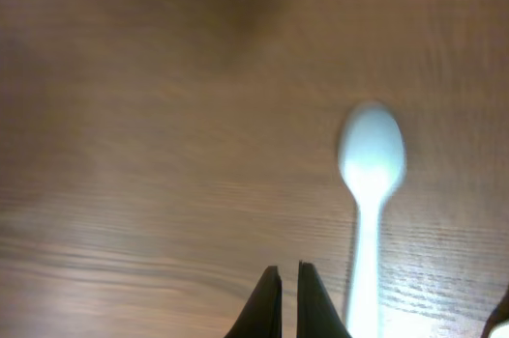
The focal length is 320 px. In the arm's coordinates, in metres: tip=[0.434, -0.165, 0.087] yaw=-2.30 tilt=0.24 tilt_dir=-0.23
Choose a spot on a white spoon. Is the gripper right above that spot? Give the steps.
White spoon: pixel (373, 159)
Where the gripper would land: (300, 193)
Error right in the picture ~ 0.040 m
Error up in the picture ~ 0.021 m
Picture right, in the arm's axes = (cos(yaw), sin(yaw)) = (cos(-2.30), sin(-2.30)) = (-0.666, -0.746)
Picture up, in the arm's axes = (-sin(yaw), cos(yaw)) = (0.746, -0.666)
Move = error right * picture right + error up * picture up = 0.040 * (-0.666, -0.746) + 0.021 * (0.746, -0.666) = (-0.011, -0.044) m
Goal = tip + move = (0.434, -0.165) + (-0.011, -0.044) = (0.423, -0.209) m
Length of the move = sqrt((-0.011)**2 + (-0.044)**2) = 0.045 m
Lined up (within 0.02 m)? 0.045 >= 0.02, so no
